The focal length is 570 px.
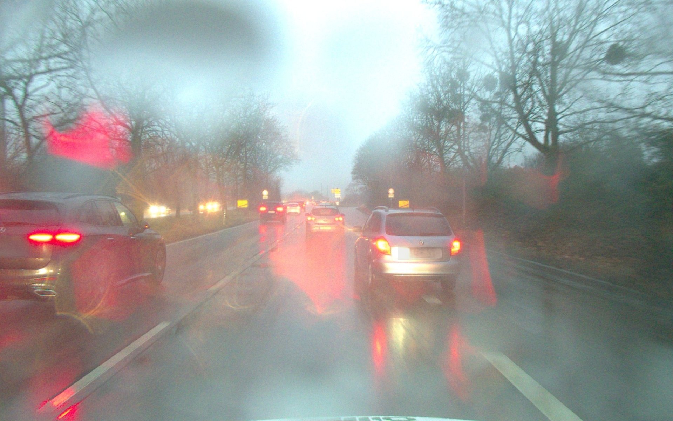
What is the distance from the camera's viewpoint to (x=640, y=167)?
17.3 meters

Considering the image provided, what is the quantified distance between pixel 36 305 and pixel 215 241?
145 feet

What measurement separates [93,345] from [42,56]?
13040 mm

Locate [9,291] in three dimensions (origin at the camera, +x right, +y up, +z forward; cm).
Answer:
(-369, -89, 627)

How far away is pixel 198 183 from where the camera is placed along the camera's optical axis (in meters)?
41.3

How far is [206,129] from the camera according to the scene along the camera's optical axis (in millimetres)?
33200

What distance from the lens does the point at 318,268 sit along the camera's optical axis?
24867mm

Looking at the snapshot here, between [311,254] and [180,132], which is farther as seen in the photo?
[180,132]

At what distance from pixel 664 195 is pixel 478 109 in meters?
22.4

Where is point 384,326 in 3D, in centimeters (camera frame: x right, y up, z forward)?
(69, -185, 922)

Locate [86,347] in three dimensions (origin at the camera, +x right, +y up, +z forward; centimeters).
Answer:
(-265, -139, 588)

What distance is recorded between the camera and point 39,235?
257 inches

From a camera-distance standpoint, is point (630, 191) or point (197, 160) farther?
point (197, 160)

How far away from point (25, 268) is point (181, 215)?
181 ft

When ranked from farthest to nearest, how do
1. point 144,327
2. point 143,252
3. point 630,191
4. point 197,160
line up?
point 197,160 → point 630,191 → point 143,252 → point 144,327

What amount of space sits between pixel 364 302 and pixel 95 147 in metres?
25.8

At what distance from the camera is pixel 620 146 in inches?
712

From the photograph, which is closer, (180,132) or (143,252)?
(143,252)

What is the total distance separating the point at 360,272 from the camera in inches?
367

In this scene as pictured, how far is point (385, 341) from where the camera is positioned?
917cm

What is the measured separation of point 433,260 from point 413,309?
0.84 m

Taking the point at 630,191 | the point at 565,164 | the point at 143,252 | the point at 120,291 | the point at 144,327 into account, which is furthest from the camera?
the point at 565,164

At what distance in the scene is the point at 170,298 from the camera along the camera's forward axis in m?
9.11
